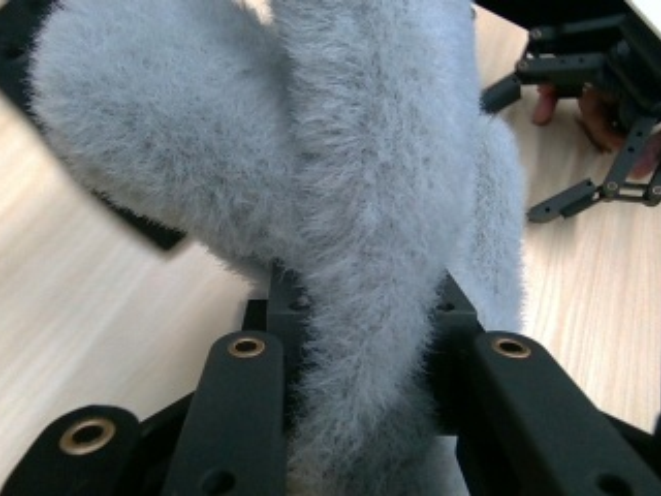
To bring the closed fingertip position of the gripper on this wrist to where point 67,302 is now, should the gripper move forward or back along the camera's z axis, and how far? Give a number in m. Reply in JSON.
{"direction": "forward", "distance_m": 0.096}

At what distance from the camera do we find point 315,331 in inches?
3.27

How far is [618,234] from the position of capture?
1.066ft

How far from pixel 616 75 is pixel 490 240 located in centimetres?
23.8

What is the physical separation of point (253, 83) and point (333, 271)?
0.043 m

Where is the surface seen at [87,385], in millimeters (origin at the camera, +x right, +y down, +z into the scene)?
(-110, 62, 197)

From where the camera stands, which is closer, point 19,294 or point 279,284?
point 279,284

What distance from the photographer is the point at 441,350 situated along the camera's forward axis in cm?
8.3

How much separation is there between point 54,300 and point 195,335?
0.069m

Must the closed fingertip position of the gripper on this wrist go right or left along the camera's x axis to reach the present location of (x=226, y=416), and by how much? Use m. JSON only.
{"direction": "left", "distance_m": 0.018}

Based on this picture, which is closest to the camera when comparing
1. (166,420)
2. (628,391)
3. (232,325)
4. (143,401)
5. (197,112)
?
(166,420)

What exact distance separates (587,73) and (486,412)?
11.67 inches

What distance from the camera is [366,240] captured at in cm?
8.2

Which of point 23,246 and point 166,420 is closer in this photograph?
point 166,420

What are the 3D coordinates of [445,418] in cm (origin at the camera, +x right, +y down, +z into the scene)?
(2.1, 3.1, 8.3)

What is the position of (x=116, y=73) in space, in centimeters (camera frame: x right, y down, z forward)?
(-4.3, -3.5, 8.8)

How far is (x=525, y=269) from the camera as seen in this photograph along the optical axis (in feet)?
0.953

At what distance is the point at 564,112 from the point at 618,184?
0.124 meters

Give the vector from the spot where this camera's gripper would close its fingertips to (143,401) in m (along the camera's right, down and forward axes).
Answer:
(-0.090, 0.063, 0.086)

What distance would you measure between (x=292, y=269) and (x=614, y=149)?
33.6 centimetres

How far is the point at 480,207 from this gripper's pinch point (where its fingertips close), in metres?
0.038

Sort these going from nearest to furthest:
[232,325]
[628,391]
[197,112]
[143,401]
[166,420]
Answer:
[166,420] → [197,112] → [143,401] → [232,325] → [628,391]

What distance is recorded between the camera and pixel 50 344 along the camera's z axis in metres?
0.200

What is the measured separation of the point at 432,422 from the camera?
0.270 ft

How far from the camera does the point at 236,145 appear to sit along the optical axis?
0.294ft

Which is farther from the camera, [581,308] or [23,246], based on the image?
[581,308]

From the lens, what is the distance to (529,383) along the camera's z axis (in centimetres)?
6.5
